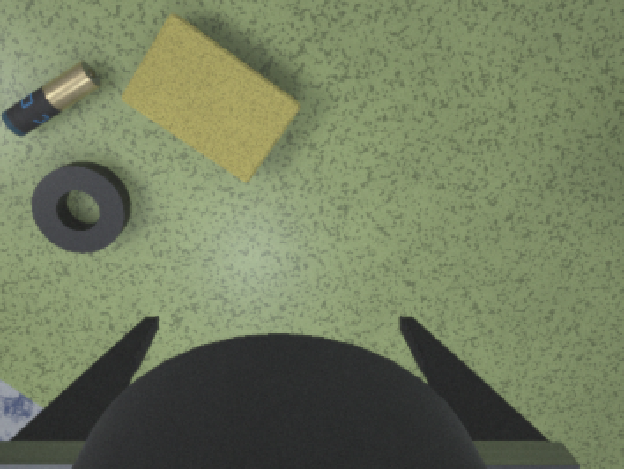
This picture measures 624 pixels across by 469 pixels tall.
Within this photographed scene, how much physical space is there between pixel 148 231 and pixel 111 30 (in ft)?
0.502

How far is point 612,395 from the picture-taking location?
0.451 metres

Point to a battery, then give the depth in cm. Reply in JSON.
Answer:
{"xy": [52, 99], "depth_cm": 28.8}

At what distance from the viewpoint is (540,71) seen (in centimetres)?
33.6

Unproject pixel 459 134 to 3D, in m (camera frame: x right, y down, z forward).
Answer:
(0.112, -0.078, 0.348)

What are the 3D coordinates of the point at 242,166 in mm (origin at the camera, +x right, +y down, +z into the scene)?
(-50, -49, 308)

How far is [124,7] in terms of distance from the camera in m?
0.291

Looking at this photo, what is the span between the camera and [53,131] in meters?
0.315

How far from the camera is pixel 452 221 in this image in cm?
37.3

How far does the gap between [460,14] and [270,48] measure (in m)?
0.138

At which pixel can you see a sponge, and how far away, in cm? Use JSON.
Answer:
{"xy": [210, 97], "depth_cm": 28.9}

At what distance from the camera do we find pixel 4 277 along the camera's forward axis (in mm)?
353

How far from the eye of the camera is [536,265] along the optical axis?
0.395 m

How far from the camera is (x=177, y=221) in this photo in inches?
13.78
